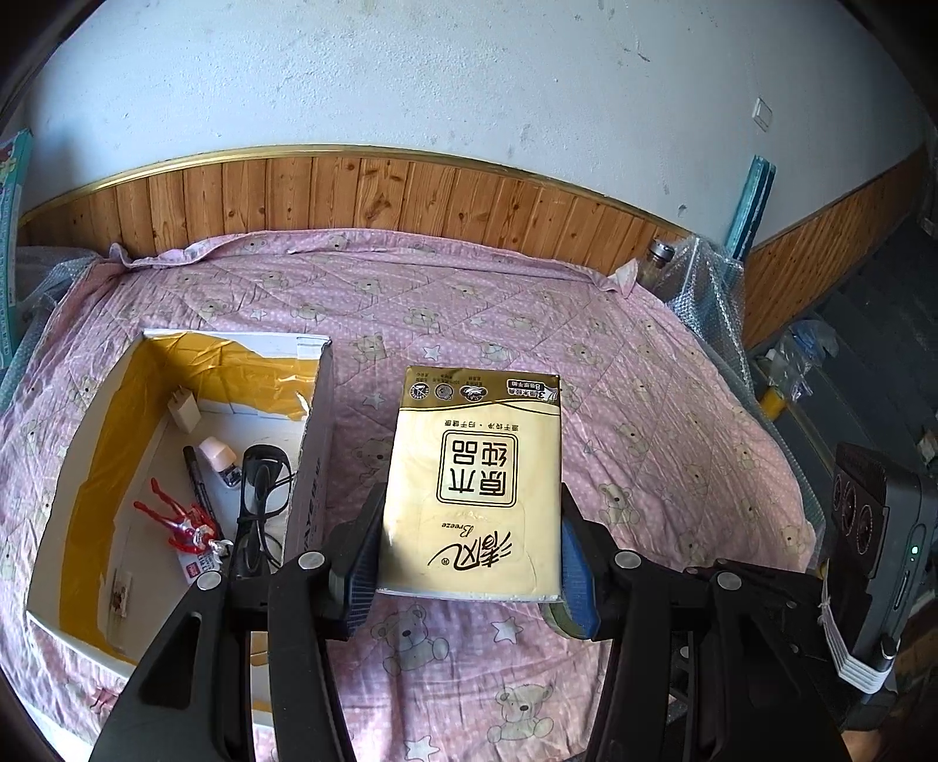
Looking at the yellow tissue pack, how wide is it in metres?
0.050 metres.
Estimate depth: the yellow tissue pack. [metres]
0.102 metres.
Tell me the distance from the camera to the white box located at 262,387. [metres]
0.336 metres.
